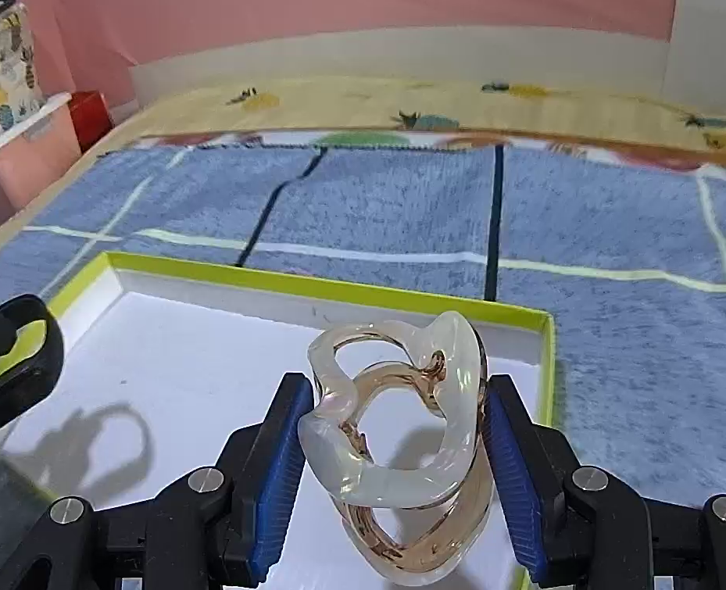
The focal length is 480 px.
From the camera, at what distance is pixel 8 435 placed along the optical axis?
21.7 cm

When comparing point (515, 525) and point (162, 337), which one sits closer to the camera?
point (515, 525)

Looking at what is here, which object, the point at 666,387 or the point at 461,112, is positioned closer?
the point at 666,387

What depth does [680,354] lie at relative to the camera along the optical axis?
0.698 feet

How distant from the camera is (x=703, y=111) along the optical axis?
0.978 meters

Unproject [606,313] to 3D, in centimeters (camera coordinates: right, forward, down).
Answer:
(13.4, 24.3, 1.2)

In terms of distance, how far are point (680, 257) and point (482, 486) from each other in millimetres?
242

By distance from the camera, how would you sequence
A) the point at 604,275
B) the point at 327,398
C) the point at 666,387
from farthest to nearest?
the point at 604,275, the point at 666,387, the point at 327,398

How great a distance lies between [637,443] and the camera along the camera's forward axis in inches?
7.17

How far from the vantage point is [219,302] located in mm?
276

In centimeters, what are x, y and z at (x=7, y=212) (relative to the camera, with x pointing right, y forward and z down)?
(-104.8, 111.4, -22.0)

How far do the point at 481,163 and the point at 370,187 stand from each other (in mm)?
86

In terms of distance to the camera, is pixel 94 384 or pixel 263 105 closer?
pixel 94 384

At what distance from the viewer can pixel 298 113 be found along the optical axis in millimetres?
1205

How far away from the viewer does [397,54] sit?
119.8 cm

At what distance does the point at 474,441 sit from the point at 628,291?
19.9 cm

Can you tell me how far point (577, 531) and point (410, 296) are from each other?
16.8cm

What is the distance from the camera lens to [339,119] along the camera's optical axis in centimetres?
114.5

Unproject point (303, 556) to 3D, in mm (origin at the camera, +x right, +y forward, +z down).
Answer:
(-24, 167, 102)

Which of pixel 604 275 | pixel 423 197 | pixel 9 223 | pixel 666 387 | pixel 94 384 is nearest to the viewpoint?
pixel 666 387

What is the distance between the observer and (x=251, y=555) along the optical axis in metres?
0.064

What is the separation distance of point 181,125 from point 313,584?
1.358 m

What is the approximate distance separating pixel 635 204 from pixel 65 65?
2033 millimetres
